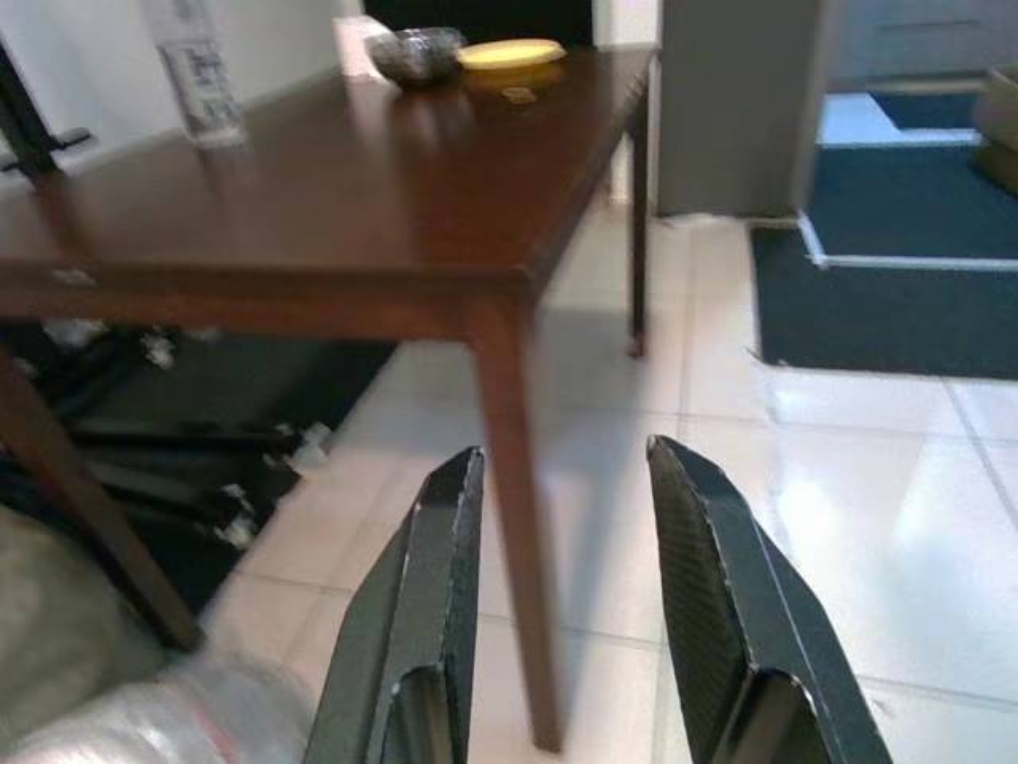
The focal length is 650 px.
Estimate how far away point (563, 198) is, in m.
0.553
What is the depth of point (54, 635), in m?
0.709
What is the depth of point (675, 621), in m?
0.091
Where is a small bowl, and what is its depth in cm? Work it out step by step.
Location: (411, 56)
Edge pixels: (372, 60), (456, 55)
Size in the image = sqrt((456 - 372)^2 + (60 - 55)^2) = 84 px
Actual size: about 13.9 cm
Depth = focal length * actual size / size in the image = 650 * 13.9 / 84 = 107.6 cm
